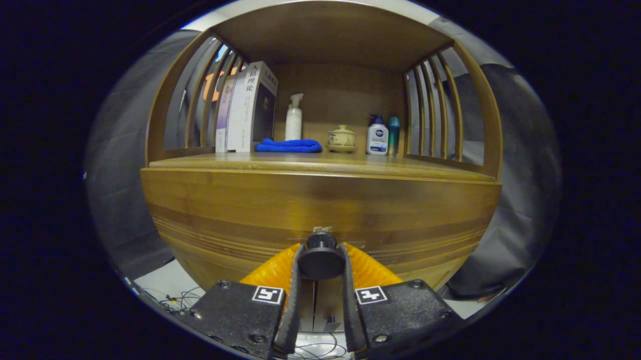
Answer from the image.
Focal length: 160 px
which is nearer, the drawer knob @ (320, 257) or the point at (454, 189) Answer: That would be the drawer knob @ (320, 257).
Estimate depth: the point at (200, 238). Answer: Looks like 13.9 centimetres.
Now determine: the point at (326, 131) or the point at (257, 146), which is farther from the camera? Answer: The farther one is the point at (326, 131).
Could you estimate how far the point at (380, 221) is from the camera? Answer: That's 13.4 centimetres.
